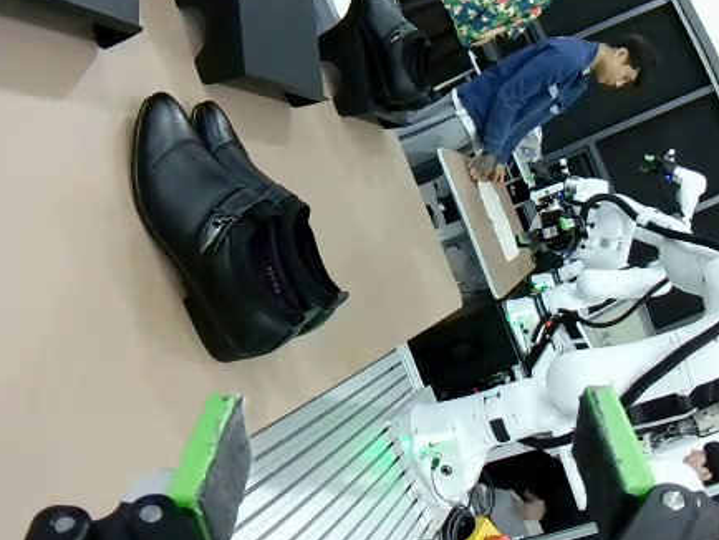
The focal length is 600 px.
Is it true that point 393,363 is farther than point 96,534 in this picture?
Yes

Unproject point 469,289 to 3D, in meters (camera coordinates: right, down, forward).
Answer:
(0.407, 0.072, 2.201)

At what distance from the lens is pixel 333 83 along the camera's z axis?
1.09 meters

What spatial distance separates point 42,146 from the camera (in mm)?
442

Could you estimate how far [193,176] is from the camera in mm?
532

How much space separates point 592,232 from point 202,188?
3.379 ft

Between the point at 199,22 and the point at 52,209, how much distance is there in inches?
15.61

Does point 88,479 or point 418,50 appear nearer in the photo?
point 88,479

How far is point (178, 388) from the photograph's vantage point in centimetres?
49.3

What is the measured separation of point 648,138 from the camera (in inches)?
177.59

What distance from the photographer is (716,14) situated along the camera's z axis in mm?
3853

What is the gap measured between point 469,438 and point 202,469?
1.03 m

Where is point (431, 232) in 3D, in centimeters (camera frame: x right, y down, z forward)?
(15.5, -8.0, 128.9)

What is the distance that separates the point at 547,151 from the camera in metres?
4.92

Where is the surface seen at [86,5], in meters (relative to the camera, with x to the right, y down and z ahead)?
(-0.237, -0.219, 0.441)

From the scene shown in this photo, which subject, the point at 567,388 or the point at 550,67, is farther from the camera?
the point at 550,67

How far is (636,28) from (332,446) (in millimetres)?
4804

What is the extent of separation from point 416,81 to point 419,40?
90 millimetres

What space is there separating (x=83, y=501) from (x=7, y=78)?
33.4cm

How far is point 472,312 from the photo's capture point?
2.22 meters

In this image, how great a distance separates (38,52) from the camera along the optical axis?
1.519 ft

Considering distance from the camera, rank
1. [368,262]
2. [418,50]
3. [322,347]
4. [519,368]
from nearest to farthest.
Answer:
[322,347], [368,262], [418,50], [519,368]

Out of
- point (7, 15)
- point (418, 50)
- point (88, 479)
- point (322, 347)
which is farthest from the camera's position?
point (418, 50)
